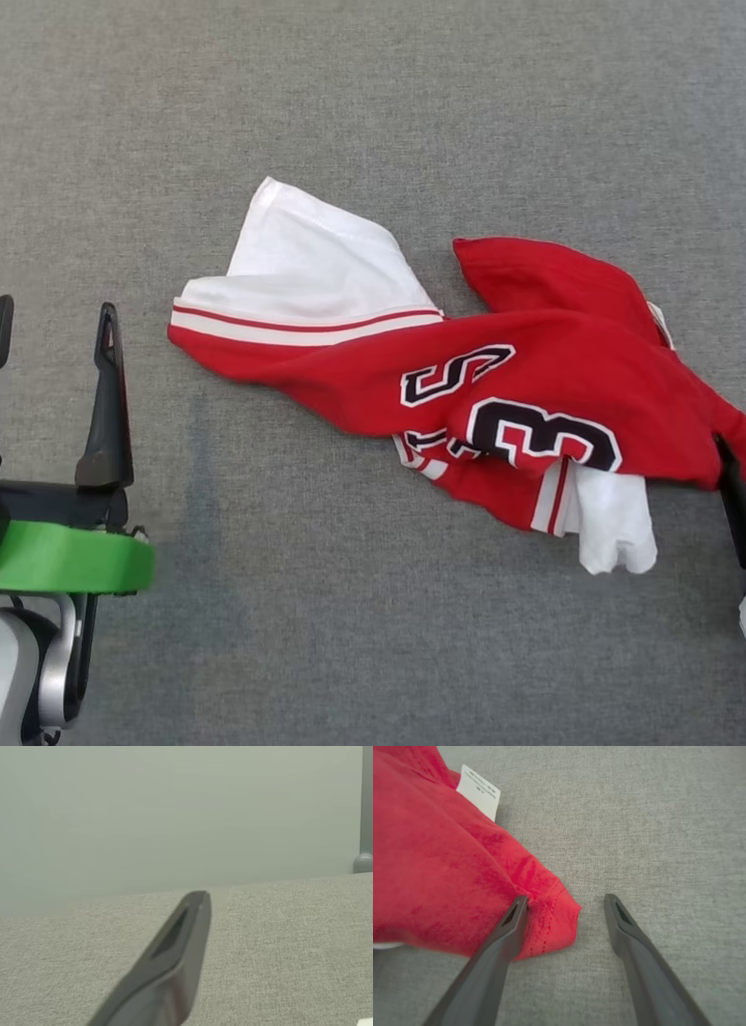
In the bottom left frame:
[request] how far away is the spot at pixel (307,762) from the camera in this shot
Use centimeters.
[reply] Approximately 61 centimeters
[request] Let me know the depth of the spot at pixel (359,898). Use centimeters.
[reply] Approximately 34 centimeters
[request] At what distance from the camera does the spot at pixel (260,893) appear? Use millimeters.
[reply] Approximately 387 millimeters
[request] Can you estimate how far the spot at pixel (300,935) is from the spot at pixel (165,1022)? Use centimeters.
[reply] Approximately 24 centimeters
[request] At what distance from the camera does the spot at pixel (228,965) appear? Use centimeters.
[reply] Approximately 29 centimeters
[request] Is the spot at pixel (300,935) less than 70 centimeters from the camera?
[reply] Yes
